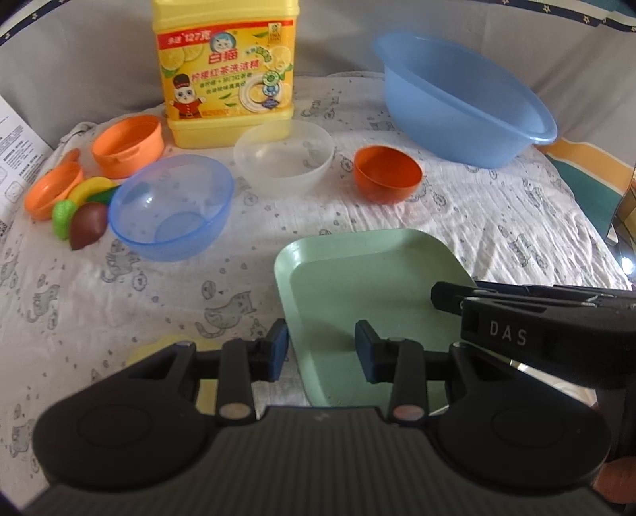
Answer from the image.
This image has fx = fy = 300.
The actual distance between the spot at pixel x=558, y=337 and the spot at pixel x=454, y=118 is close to 27 cm.
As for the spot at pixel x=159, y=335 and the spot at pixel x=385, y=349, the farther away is the spot at pixel x=159, y=335.
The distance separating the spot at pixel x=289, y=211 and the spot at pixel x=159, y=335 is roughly 15 cm.
